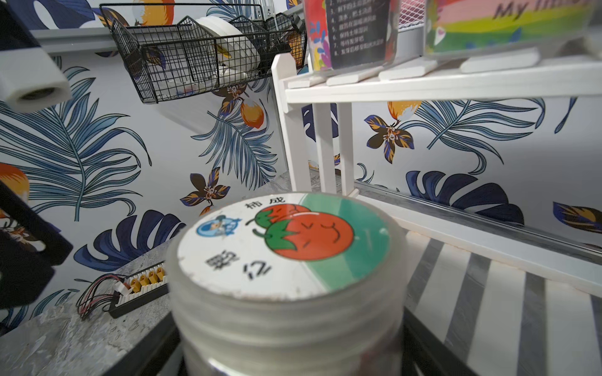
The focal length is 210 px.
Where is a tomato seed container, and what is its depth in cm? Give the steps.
Location: (352, 29)
Edges: (307, 37), (397, 37)
Apparent span = 397 - 307 = 90 px
Real span ~ 5.3 cm
Depth = focal length * real span / apparent span = 210 * 5.3 / 90 = 12.4 cm
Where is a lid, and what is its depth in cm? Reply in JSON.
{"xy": [289, 246], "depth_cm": 7.0}
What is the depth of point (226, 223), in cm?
8.3
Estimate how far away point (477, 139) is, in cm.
38.1
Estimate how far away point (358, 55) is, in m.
0.12
